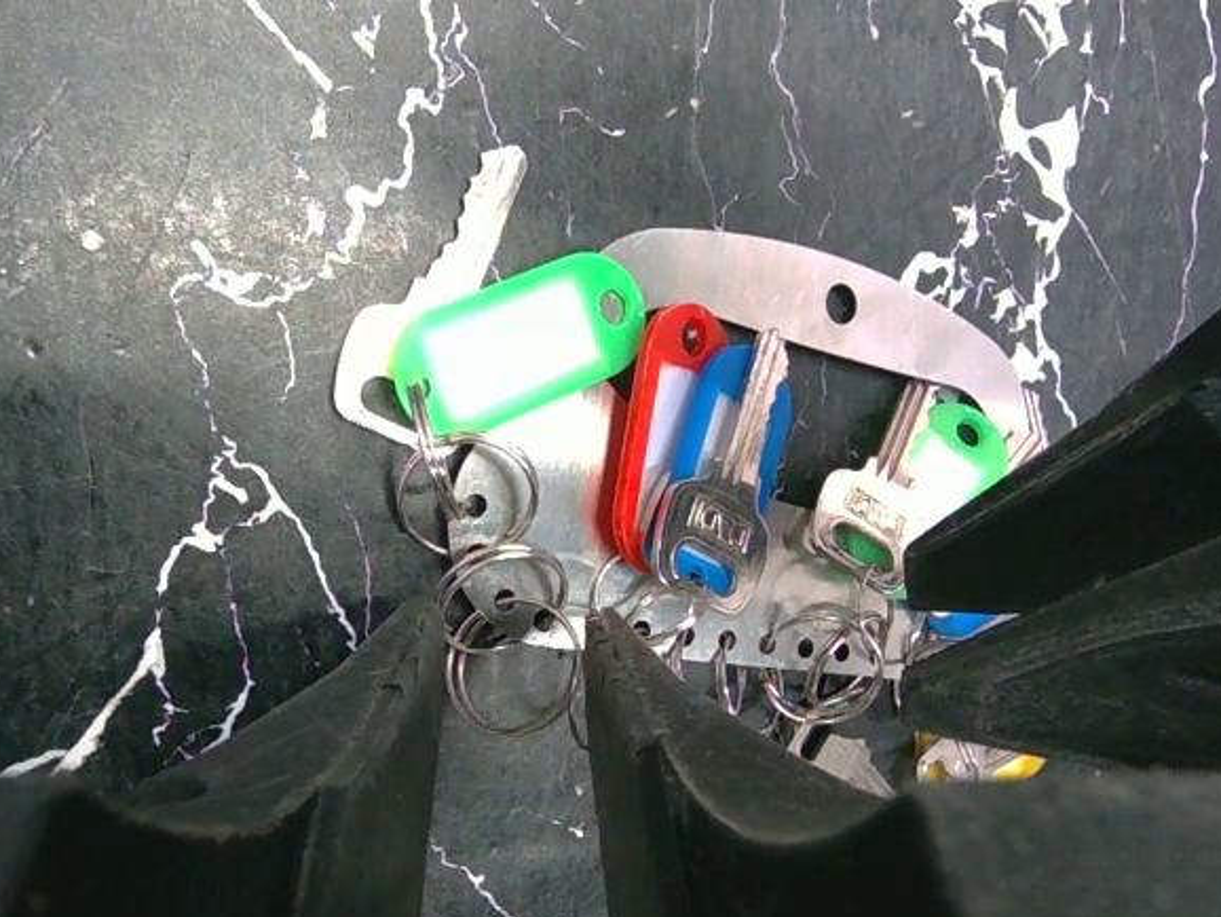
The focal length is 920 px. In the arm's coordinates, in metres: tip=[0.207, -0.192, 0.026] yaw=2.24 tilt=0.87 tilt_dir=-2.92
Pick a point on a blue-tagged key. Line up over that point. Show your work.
Blue-tagged key: pixel (710, 529)
Going straight down, the gripper lands at: (483, 611)
Offset right in the image: about 0.038 m
Offset up in the image: about 0.014 m
Image right, in the arm's axes = (cos(yaw), sin(yaw)) = (cos(2.24), sin(2.24)) = (-0.620, 0.784)
Image up, in the arm's axes = (-sin(yaw), cos(yaw)) = (-0.784, -0.620)
Move = offset right * image right + offset up * image up = 0.038 * (-0.620, 0.784) + 0.014 * (-0.784, -0.620) = (-0.035, 0.021) m
New position = tip + move = (0.207, -0.192) + (-0.035, 0.021) = (0.172, -0.171) m
Length of the move = sqrt((-0.035)^2 + 0.021^2) = 0.041 m
Lined up before moving (within 0.02 m)? 0.041 >= 0.02, so no
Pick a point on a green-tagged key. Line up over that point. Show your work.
Green-tagged key: pixel (537, 337)
Going straight down, the gripper lands at: (483, 611)
Offset right in the image: about 0.009 m
Offset up in the image: about 0.047 m
Image right, in the arm's axes = (cos(yaw), sin(yaw)) = (cos(2.24), sin(2.24)) = (-0.620, 0.784)
Image up, in the arm's axes = (-sin(yaw), cos(yaw)) = (-0.784, -0.620)
Move = offset right * image right + offset up * image up = 0.009 * (-0.620, 0.784) + 0.047 * (-0.784, -0.620) = (-0.042, -0.022) m
New position = tip + move = (0.207, -0.192) + (-0.042, -0.022) = (0.165, -0.214) m
Length of the move = sqrt((-0.042)^2 + (-0.022)^2) = 0.047 m
Lined up before moving (within 0.02 m)? 0.047 >= 0.02, so no
